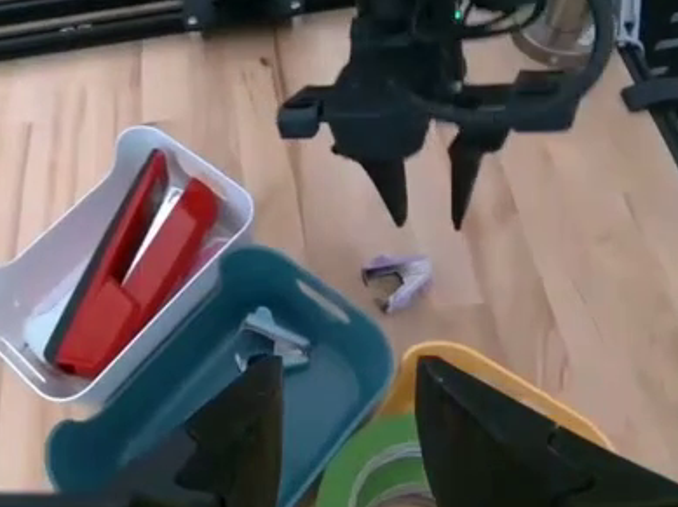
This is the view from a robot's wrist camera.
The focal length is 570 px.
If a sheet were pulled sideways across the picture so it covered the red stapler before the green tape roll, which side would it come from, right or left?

Left

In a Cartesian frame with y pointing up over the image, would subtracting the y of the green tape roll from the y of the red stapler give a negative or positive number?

Positive

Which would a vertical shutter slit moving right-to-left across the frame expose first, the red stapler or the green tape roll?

The green tape roll

